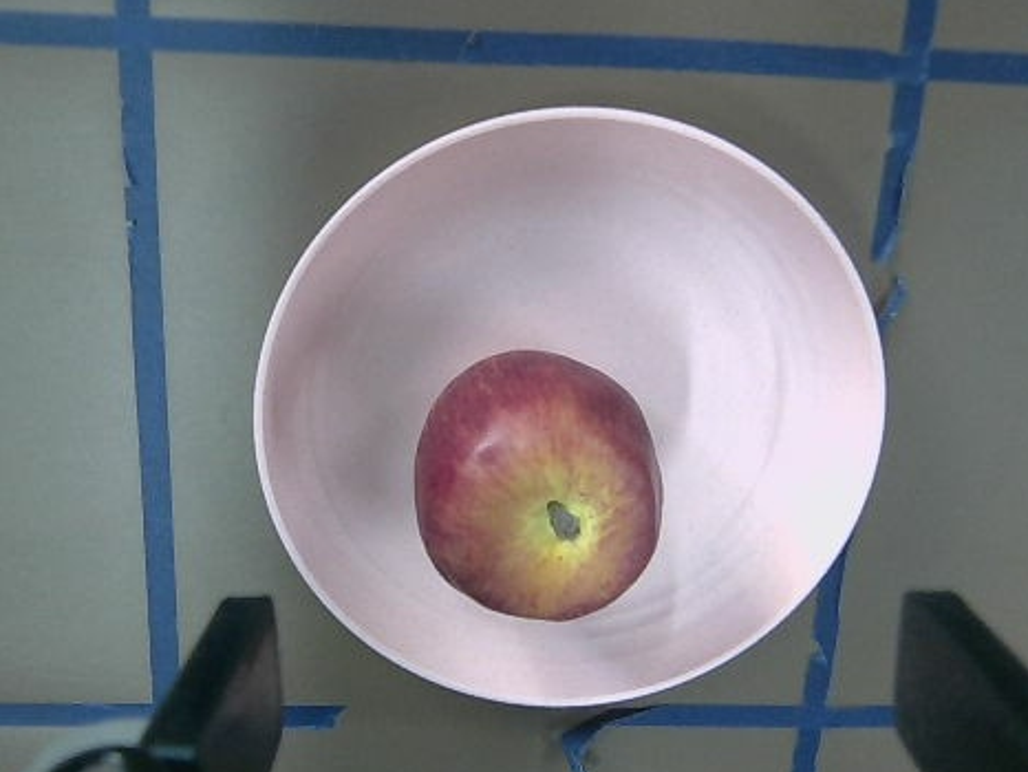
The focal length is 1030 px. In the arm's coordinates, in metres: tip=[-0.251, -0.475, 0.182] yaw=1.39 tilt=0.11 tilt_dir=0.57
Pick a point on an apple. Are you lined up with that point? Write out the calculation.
Apple: pixel (539, 488)
Going straight down, the gripper lands at: (525, 375)
Error right in the picture: about 0.001 m
Error up in the picture: about -0.024 m
Picture right, in the arm's axes = (cos(yaw), sin(yaw)) = (cos(1.39), sin(1.39)) = (0.180, 0.984)
Picture up, in the arm's axes = (-sin(yaw), cos(yaw)) = (-0.984, 0.180)
Move = error right * picture right + error up * picture up = 0.001 * (0.180, 0.984) + (-0.024) * (-0.984, 0.180) = (0.024, -0.003) m
Target = tip + move = (-0.251, -0.475) + (0.024, -0.003) = (-0.227, -0.478) m
Length of the move = sqrt(0.024^2 + (-0.003)^2) = 0.024 m
Lined up (within 0.02 m)? 0.024 >= 0.02, so no
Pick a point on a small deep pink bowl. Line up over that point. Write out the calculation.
Small deep pink bowl: pixel (616, 239)
Going straight down, the gripper lands at: (525, 375)
Error right in the picture: about 0.032 m
Error up in the picture: about 0.031 m
Picture right, in the arm's axes = (cos(yaw), sin(yaw)) = (cos(1.39), sin(1.39)) = (0.180, 0.984)
Picture up, in the arm's axes = (-sin(yaw), cos(yaw)) = (-0.984, 0.180)
Move = error right * picture right + error up * picture up = 0.032 * (0.180, 0.984) + 0.031 * (-0.984, 0.180) = (-0.025, 0.037) m
Target = tip + move = (-0.251, -0.475) + (-0.025, 0.037) = (-0.276, -0.438) m
Length of the move = sqrt((-0.025)^2 + 0.037^2) = 0.045 m
Lined up to begin with (within 0.02 m)? 0.045 >= 0.02, so no
